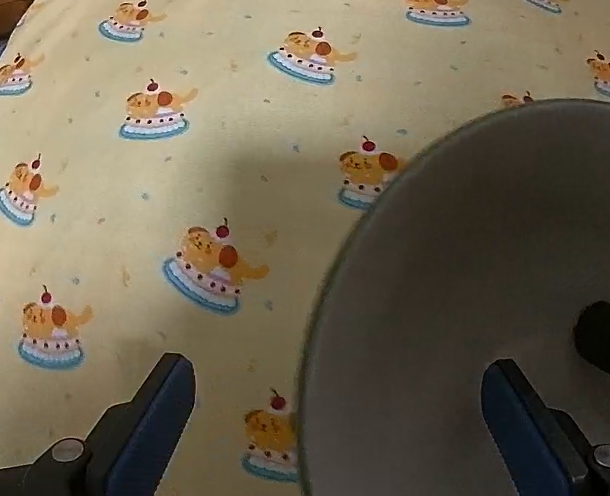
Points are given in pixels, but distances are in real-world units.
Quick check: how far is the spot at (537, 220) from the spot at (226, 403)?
13.0 centimeters
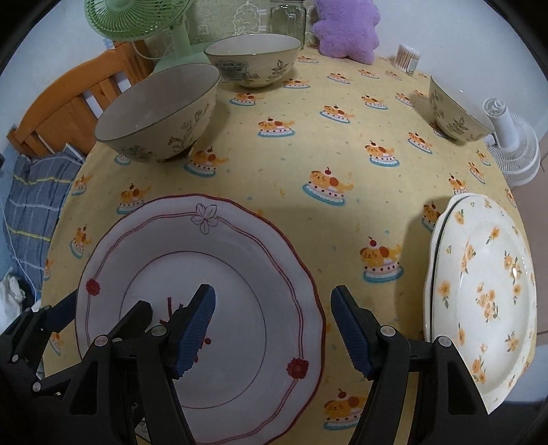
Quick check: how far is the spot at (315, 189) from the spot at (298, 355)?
12.8 centimeters
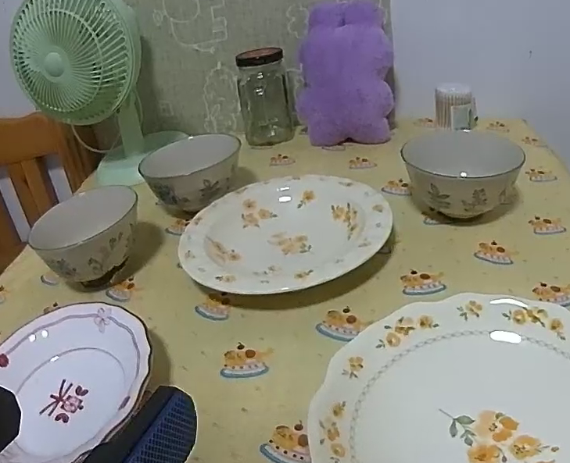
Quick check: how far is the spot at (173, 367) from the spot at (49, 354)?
12.6 centimeters
